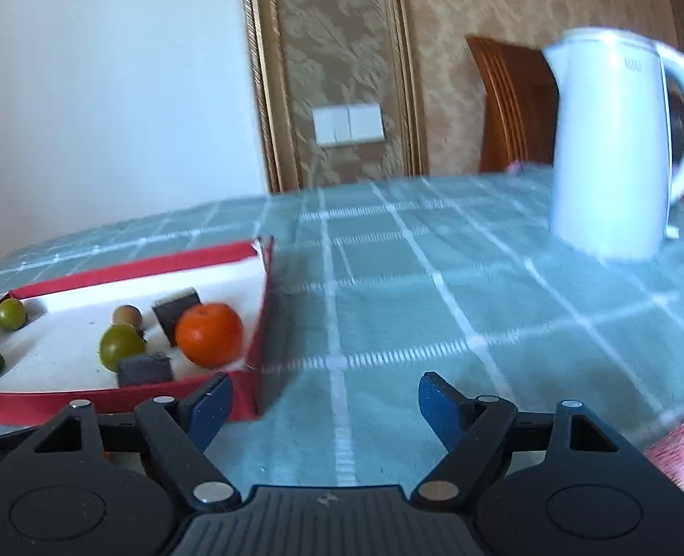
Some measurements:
| the spot at x=128, y=376 z distance from camera | 178 mm |
| direct distance the spot at x=619, y=289–the spot at x=460, y=178 | 427 mm |
| farther from lens, the spot at x=585, y=261 or the spot at x=391, y=54 | The spot at x=391, y=54 |
| the spot at x=539, y=195 depth value | 529 mm |
